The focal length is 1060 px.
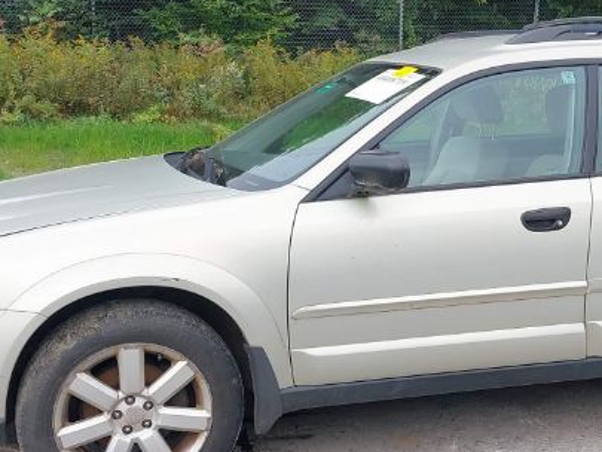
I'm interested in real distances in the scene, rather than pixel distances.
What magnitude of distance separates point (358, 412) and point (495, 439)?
2.18 feet

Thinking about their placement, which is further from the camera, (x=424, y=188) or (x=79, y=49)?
(x=79, y=49)

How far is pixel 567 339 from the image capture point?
4196 mm

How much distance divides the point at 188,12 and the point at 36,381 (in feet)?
44.9

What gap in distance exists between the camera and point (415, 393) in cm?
413

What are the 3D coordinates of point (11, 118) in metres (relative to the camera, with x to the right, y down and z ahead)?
(-3.29, -1.23, 12.59)

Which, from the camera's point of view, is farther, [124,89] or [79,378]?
[124,89]

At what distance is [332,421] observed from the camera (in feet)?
15.5

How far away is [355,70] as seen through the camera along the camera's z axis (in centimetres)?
506

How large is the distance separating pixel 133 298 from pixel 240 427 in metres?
0.62

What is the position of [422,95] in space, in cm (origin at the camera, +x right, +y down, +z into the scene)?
(48, -52, 419)

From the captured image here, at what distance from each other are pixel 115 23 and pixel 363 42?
3831 mm

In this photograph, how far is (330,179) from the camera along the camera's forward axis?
3992 mm

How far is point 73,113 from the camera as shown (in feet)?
44.3

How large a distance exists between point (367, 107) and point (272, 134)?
0.56 metres

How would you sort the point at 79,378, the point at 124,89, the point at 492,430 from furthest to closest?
the point at 124,89 → the point at 492,430 → the point at 79,378

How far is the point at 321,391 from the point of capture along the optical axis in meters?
4.03

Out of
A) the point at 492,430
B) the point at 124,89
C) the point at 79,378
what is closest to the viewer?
the point at 79,378

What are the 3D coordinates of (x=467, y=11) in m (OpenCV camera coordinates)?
(2.80, -3.61, 17.69)

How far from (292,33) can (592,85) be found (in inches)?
510

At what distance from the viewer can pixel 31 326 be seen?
3705 millimetres

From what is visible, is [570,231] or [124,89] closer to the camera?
[570,231]

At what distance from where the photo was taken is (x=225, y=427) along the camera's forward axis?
3886mm
